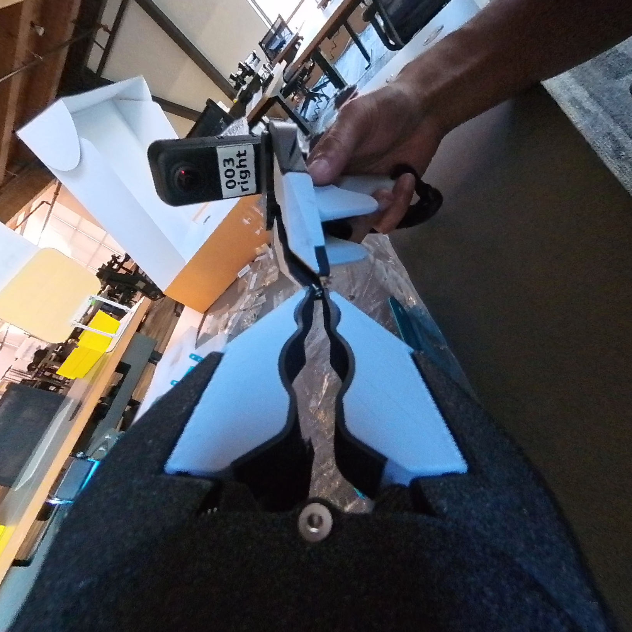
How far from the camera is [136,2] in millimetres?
4935

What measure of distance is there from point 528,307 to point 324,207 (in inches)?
5.24

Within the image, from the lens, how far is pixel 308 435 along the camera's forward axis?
0.256 meters

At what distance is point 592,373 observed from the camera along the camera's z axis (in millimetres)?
145

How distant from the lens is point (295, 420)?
7.5 centimetres

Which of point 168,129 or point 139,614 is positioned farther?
point 168,129

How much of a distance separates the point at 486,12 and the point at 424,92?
0.072 meters

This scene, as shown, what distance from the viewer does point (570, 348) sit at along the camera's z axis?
156 millimetres

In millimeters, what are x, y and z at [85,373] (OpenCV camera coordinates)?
(-1066, 267, 1455)

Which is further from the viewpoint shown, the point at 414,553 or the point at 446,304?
the point at 446,304

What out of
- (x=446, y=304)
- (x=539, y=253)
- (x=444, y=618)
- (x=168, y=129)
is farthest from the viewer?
(x=168, y=129)

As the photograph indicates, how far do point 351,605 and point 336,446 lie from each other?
0.119 feet

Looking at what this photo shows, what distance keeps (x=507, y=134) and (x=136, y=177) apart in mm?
676

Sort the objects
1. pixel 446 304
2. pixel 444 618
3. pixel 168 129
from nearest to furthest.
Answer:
pixel 444 618 → pixel 446 304 → pixel 168 129

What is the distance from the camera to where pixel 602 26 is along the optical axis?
23.1cm

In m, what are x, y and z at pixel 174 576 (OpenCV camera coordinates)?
(-0.021, 0.038, 0.045)

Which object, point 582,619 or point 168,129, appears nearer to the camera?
point 582,619

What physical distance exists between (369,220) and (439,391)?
183 mm

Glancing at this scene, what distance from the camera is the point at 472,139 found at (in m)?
0.297

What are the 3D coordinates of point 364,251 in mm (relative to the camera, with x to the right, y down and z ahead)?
(33, -44, 212)

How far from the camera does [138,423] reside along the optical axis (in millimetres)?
73

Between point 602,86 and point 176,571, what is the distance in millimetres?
1811

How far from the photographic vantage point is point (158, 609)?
1.65 inches
